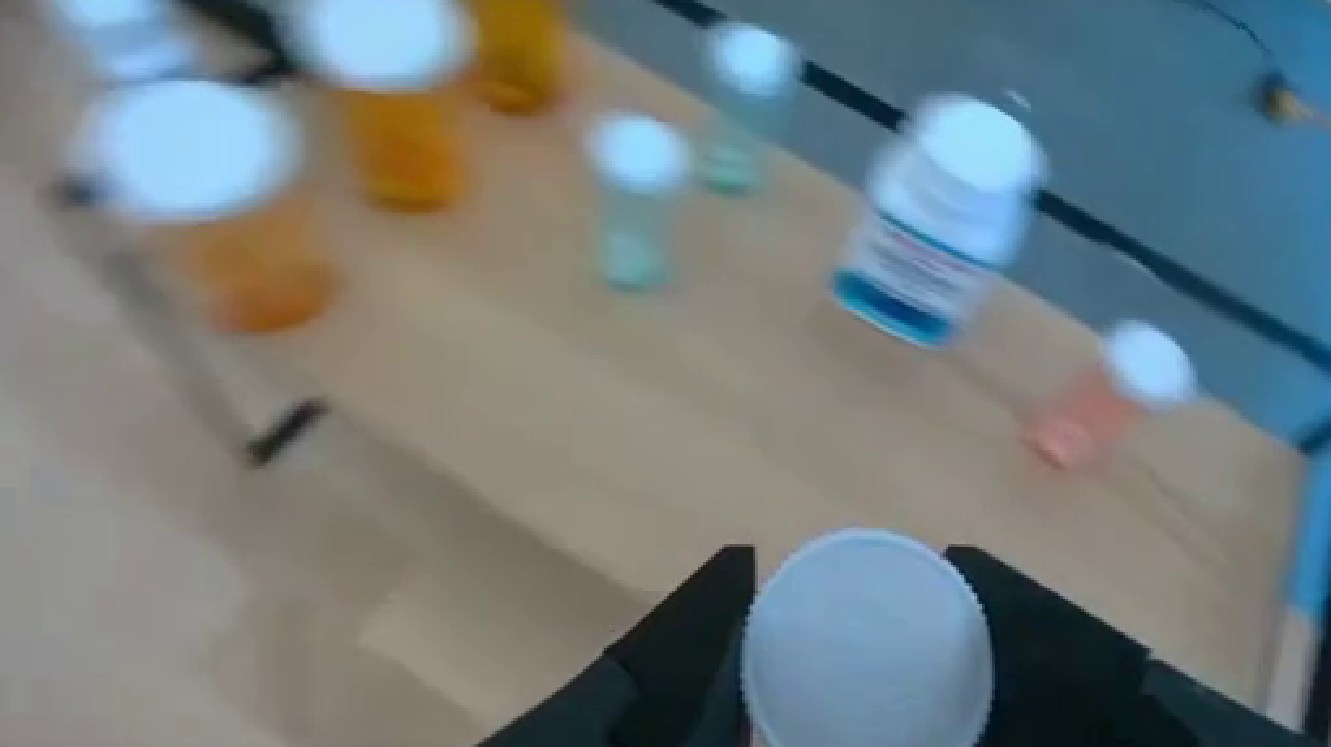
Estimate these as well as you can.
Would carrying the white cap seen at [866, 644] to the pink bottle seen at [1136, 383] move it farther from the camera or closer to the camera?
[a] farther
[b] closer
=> [a] farther
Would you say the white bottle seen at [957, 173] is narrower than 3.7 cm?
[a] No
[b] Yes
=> [a] No
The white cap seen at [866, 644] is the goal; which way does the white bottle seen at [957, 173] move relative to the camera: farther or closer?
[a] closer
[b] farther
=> [a] closer
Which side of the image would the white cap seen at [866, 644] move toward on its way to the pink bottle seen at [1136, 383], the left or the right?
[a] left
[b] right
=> [b] right
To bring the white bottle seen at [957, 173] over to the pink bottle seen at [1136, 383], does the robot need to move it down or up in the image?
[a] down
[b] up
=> [a] down
